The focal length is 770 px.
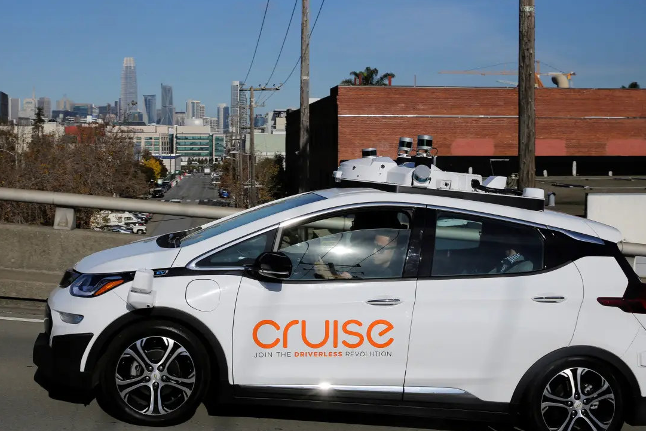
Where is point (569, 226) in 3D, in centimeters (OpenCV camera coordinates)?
(173, 8, 537)

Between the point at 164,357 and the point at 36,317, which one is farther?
the point at 36,317

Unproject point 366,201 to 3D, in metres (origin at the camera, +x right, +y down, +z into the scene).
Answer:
(0.30, -0.10, 5.36)

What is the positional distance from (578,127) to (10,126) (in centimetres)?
3958

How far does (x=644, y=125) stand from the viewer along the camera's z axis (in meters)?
58.5

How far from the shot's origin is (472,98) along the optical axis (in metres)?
55.2

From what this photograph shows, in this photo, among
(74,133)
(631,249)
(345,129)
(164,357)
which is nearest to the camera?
(164,357)

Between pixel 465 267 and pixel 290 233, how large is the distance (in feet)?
4.02

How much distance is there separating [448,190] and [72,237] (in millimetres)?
5074

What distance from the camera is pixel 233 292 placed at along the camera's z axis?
5090 mm

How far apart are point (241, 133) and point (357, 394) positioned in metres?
66.8

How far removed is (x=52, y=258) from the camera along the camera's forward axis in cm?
890

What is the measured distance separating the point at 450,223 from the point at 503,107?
52.4 m

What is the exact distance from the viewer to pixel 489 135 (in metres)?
56.0

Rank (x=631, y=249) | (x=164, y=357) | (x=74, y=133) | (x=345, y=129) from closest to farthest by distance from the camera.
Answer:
(x=164, y=357) → (x=631, y=249) → (x=74, y=133) → (x=345, y=129)

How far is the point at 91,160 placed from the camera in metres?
22.4

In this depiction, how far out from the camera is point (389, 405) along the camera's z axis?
512cm

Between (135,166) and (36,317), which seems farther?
(135,166)

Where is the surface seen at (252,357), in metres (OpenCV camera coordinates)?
(-0.47, 0.94, 5.10)

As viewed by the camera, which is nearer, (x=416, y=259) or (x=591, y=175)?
(x=416, y=259)

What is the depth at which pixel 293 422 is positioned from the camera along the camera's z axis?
549 cm

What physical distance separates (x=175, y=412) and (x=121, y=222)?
16.0 meters

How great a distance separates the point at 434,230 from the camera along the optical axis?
5291 mm
